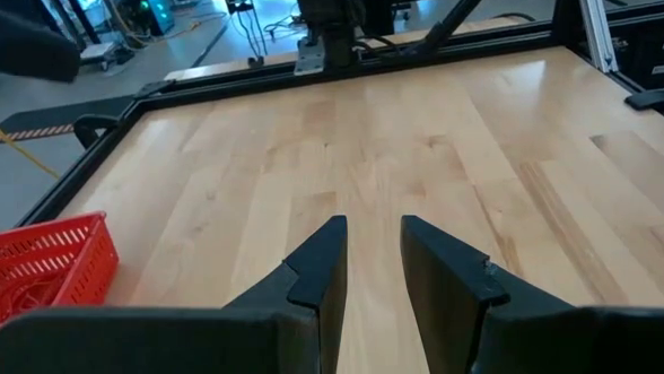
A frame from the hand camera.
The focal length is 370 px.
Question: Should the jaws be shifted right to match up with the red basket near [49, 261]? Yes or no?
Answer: no

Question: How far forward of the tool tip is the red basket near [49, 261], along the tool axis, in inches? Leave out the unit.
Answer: 8.1

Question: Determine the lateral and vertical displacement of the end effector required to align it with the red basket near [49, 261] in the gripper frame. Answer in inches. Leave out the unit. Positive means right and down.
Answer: -11.7, 5.7

